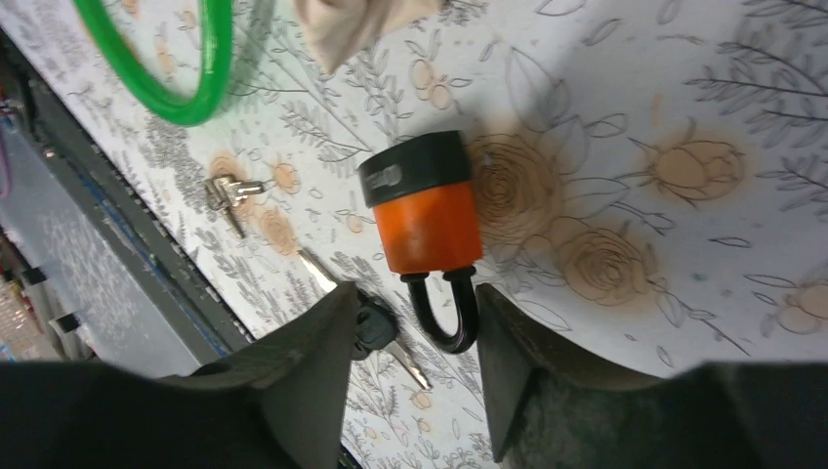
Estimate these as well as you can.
Question: Does the direction the gripper faces take it within 33 mm of the beige cloth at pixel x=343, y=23? Return a boolean.
Answer: false

Question: does the gripper's pointing line pass within 37 mm of the key at pixel x=378, y=329
Return a boolean.
Answer: false

Question: With 28 mm more along my pointing direction, would I still be short of the beige cloth? Return a boolean.
Answer: true

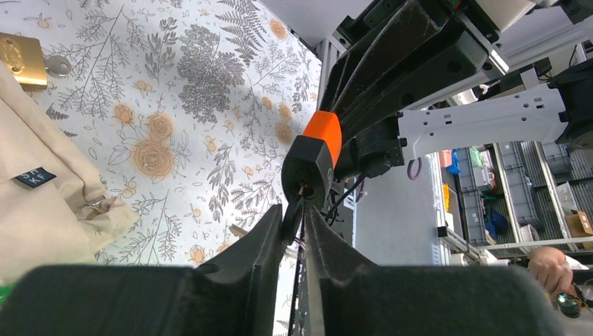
Question: With 100 mm more along my pointing direction, would I still be short of the brass padlock? Return a boolean.
Answer: true

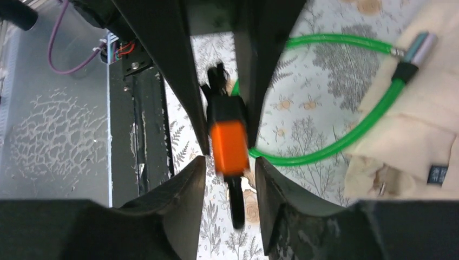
Question: With 30 mm more along my pointing direction, would I still be short of the beige cloth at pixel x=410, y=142? Return a boolean.
Answer: true

